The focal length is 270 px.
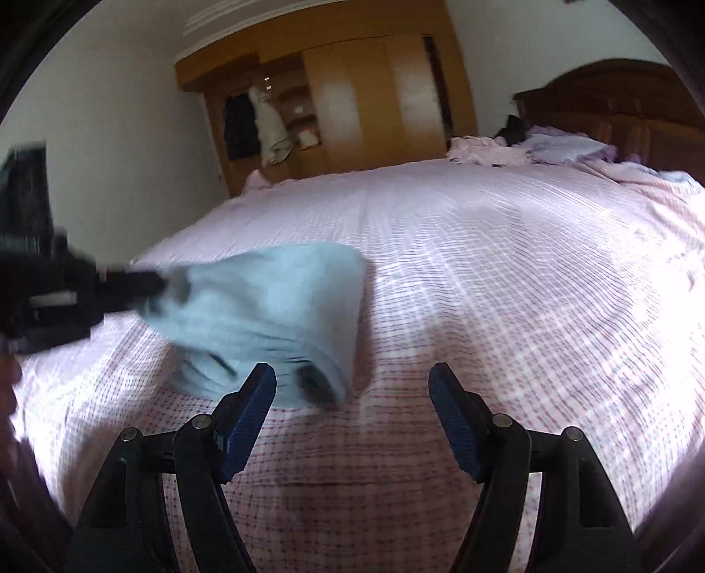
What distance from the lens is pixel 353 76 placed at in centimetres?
204.4

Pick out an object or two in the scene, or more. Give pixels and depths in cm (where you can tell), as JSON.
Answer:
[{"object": "pants", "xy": [273, 309]}, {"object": "light wooden wardrobe", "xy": [353, 97], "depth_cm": 216.7}, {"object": "bed", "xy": [485, 273], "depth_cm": 24.2}, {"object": "dark wooden headboard", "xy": [617, 102]}]

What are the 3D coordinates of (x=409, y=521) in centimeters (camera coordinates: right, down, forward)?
(2.5, 10.1, 8.8)

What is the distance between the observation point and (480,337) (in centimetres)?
17.5

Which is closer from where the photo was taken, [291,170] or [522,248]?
[522,248]

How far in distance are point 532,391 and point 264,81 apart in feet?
12.079

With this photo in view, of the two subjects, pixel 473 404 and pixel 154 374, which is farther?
pixel 154 374

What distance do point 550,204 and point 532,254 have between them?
0.796ft

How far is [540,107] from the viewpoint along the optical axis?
1099 millimetres

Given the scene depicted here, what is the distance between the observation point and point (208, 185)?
277.1cm

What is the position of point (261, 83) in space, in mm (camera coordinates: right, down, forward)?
(-1104, -2568, 2421)

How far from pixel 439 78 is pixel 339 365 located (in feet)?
9.656

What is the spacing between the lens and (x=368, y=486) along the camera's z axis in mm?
108

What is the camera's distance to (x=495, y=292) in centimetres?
21.2

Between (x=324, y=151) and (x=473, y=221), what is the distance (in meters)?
2.623

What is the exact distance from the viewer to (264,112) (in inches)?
98.70

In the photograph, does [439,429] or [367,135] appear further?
[367,135]

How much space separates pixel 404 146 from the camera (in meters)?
2.384
